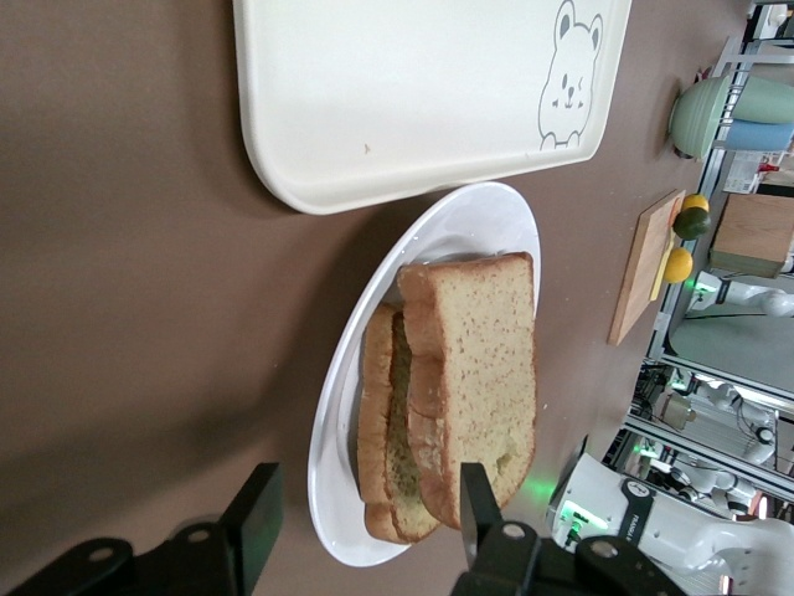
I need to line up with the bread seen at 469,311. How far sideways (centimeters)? right by 4.3 centimeters
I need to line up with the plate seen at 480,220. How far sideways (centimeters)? right by 5.4 centimeters
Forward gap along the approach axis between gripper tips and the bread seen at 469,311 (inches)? 2.9 inches
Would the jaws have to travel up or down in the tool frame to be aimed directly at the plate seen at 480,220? up
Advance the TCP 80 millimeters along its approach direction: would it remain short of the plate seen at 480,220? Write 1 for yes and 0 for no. 1
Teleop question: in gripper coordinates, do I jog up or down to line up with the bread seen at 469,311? up
